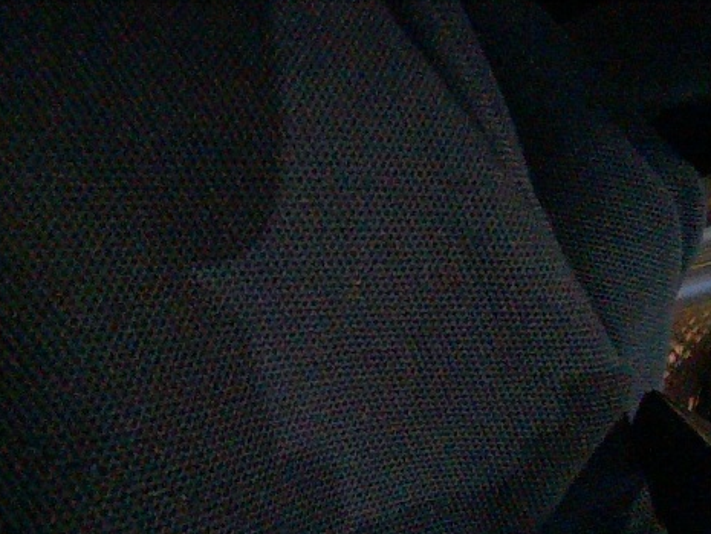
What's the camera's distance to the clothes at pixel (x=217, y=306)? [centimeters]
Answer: Around 6.7 centimeters.
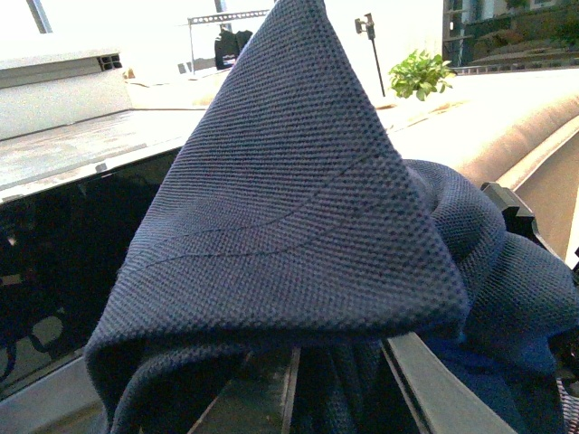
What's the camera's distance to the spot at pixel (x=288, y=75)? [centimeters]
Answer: Around 6.6 centimeters.
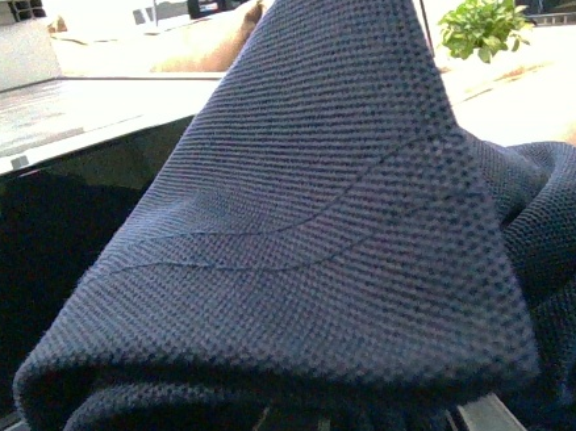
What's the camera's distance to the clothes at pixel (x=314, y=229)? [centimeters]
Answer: Around 6.3 centimeters.
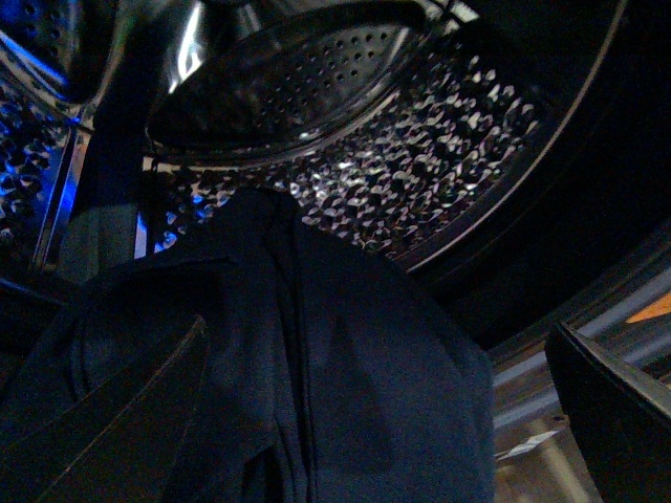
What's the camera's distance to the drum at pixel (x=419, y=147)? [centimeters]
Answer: Around 48.7 centimeters.
